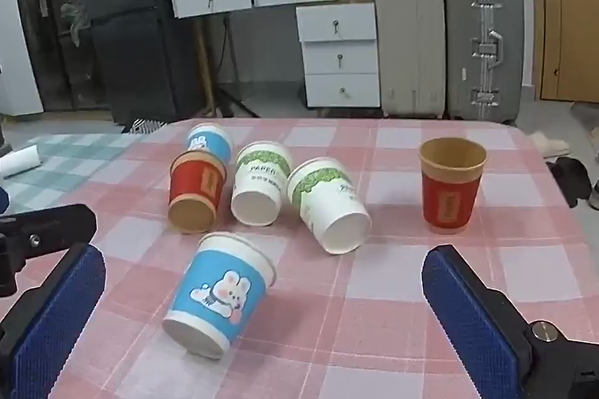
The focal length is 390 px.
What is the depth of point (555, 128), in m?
1.510
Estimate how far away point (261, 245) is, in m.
0.376
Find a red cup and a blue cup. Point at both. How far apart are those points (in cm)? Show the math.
Red cup: at (446, 185), depth ~ 30.9 cm
Blue cup: at (230, 276), depth ~ 25.5 cm
Gap in the image plane ~ 19.1 cm
Depth gap = 30.9 - 25.5 = 5.4 cm
Total distance = sqrt(gap in the image plane**2 + depth gap**2) = sqrt(19.1**2 + 5.4**2) = 19.8 cm
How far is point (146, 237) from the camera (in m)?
0.425
